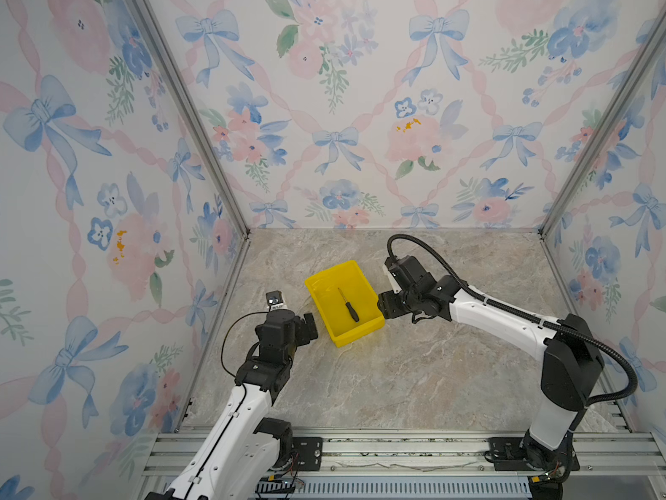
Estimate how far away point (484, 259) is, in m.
1.14
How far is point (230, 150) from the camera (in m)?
1.00
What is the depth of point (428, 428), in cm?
79.9
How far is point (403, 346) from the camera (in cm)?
93.4
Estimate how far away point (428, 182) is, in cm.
109.6
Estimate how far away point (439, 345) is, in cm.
93.4
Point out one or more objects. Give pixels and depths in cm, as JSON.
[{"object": "black handle screwdriver", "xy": [354, 314], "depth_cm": 97.7}]
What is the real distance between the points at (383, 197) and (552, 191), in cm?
60.1
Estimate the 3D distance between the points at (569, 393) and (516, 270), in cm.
68.9
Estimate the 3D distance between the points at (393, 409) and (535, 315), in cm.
48.2
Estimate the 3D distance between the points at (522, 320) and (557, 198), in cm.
81.4
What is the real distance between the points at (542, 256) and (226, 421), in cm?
110.1
